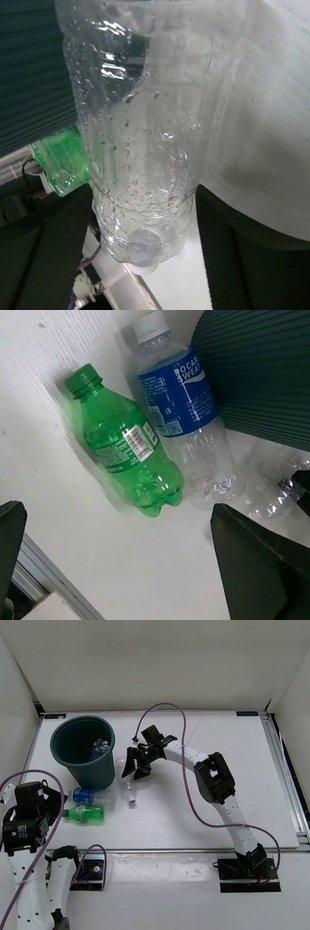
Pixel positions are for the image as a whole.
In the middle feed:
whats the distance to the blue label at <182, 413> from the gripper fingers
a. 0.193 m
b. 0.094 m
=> a
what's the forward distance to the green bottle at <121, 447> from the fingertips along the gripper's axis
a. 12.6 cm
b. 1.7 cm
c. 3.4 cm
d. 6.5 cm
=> a
